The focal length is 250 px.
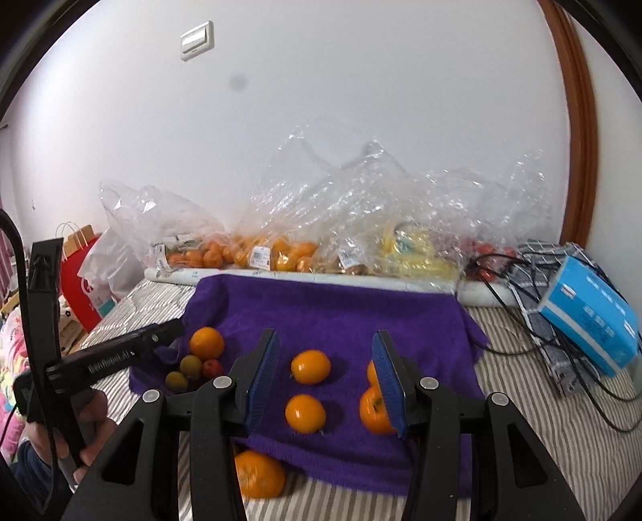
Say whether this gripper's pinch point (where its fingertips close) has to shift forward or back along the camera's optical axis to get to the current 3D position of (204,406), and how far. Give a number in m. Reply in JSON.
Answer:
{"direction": "back", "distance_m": 0.068}

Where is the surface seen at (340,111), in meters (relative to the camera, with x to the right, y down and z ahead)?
(0.023, -0.277, 0.358)

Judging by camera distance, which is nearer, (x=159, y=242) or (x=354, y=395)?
(x=354, y=395)

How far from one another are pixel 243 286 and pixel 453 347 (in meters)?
0.283

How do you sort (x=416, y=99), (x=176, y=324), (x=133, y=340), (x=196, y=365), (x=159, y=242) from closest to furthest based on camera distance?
(x=133, y=340) < (x=176, y=324) < (x=196, y=365) < (x=416, y=99) < (x=159, y=242)

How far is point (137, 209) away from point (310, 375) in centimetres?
34.8

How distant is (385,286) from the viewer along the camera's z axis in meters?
0.301

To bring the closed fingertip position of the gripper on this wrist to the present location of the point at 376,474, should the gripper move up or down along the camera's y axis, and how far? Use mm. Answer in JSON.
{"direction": "down", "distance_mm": 93}

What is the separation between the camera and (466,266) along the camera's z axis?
0.280 meters

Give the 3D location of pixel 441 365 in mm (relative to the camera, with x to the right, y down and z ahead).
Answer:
(113, 91, 212)

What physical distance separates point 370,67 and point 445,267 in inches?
13.73

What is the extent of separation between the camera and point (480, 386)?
191 mm

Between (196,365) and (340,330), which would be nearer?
(196,365)

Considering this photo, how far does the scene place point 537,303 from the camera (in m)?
0.230

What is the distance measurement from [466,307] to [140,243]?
1.869ft

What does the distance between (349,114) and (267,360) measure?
40.9 centimetres

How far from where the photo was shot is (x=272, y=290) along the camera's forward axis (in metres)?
0.332

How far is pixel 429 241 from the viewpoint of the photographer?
30.9cm

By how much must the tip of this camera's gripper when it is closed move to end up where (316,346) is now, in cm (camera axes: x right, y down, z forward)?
(-1.2, 4.5, 13.6)

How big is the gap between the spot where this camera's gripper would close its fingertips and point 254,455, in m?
0.112

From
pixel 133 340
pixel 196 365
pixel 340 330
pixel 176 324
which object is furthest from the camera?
pixel 340 330

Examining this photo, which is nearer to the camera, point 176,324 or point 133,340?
point 133,340

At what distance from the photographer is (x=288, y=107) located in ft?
1.202

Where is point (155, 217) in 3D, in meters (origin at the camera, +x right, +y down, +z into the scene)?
(-0.285, -0.094, 0.335)

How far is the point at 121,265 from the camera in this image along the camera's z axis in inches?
18.74

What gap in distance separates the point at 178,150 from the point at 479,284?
63.4 centimetres

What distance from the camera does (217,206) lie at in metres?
0.488
